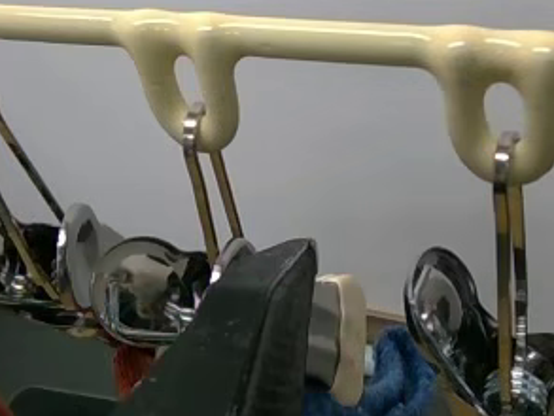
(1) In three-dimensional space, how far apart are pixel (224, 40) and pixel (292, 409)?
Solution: 3.0 in
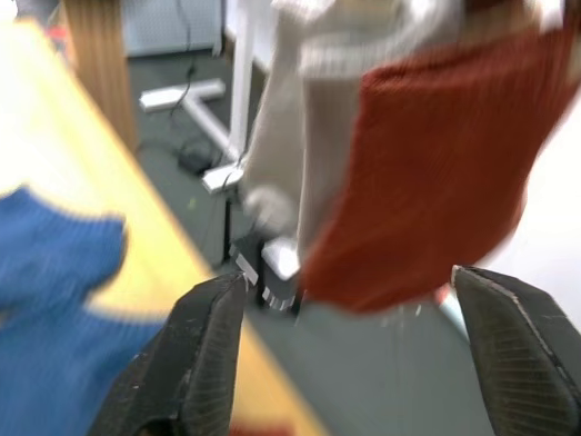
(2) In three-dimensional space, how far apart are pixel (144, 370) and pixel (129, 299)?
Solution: 7.7 in
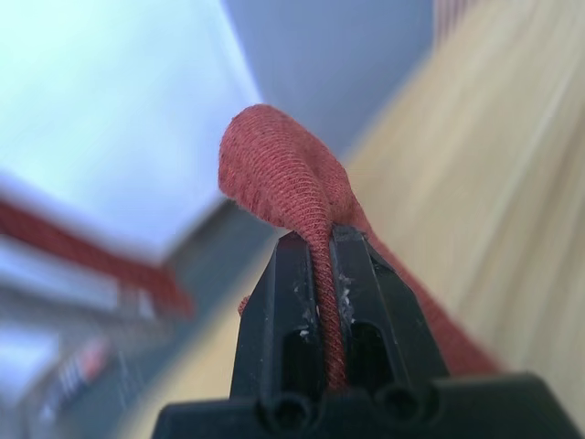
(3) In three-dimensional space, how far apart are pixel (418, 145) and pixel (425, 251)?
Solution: 2.9 in
